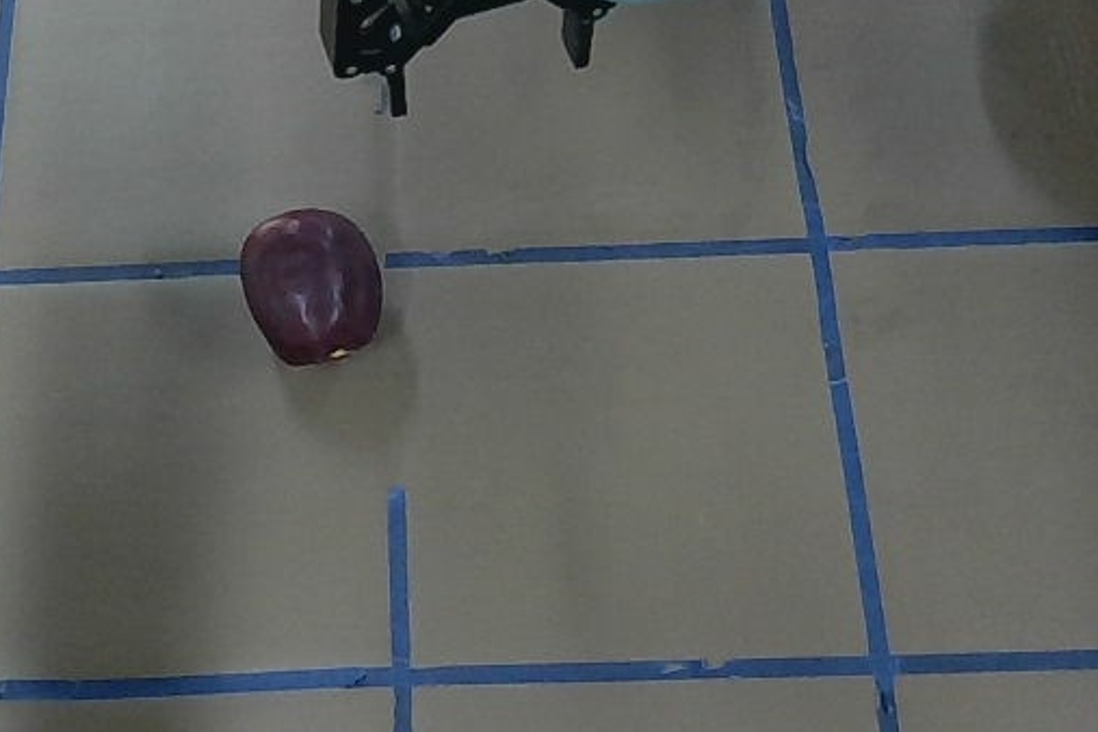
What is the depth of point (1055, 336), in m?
0.840
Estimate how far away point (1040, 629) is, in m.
0.776
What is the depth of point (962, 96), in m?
0.910
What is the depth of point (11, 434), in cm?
85.4
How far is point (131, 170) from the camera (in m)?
0.915
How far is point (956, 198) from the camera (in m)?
0.876
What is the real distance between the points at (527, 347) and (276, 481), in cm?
16.1
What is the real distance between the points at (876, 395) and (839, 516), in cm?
7.4
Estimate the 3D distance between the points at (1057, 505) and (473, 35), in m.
0.429
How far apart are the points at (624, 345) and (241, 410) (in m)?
0.220
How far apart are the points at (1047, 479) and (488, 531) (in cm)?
30.0
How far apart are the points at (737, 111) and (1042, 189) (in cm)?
17.8
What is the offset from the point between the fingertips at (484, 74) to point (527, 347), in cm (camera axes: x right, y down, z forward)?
3.5, 13.8, 12.5
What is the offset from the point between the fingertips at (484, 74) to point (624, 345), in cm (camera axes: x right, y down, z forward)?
9.0, 13.6, 12.2
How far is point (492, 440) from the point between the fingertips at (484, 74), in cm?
21.4
